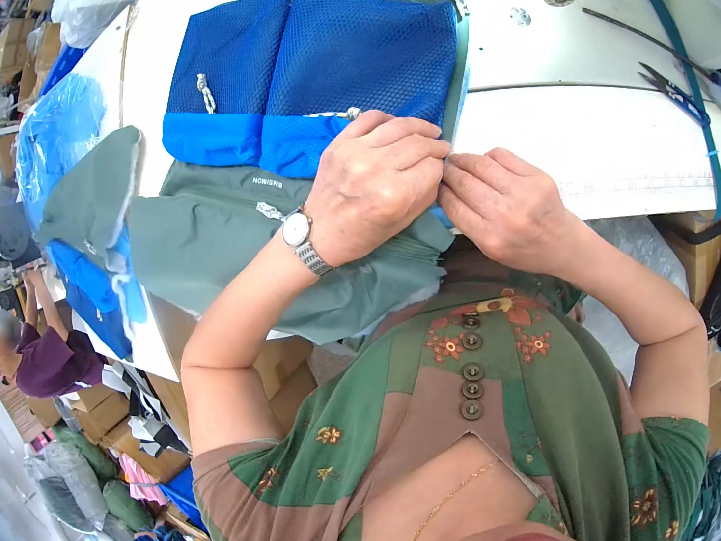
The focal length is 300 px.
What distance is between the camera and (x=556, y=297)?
0.353 m

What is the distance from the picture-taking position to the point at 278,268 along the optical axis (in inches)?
8.50

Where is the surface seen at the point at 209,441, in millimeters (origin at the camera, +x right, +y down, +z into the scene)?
(-121, 137, 193)

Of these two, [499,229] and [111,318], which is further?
[111,318]

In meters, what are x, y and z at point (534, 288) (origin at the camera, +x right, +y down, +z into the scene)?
(0.230, 0.024, 0.355)

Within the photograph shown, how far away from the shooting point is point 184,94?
242 millimetres

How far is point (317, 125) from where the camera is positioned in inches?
8.70

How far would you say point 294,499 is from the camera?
156 mm

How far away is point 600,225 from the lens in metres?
0.459

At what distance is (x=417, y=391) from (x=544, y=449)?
9.8 centimetres

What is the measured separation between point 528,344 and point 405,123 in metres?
0.176

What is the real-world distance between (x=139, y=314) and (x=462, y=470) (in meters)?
0.512

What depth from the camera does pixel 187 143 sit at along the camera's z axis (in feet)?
0.831

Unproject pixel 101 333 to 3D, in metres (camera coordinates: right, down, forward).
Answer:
(-0.504, 0.122, 0.420)

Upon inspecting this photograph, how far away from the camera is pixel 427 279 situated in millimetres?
263

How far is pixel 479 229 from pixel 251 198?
21.2 centimetres

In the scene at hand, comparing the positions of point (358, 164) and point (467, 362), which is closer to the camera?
point (358, 164)

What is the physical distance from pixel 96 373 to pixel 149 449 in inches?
14.11

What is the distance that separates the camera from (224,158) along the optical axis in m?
0.254

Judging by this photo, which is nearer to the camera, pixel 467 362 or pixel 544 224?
pixel 544 224

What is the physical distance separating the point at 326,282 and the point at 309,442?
6.43 inches
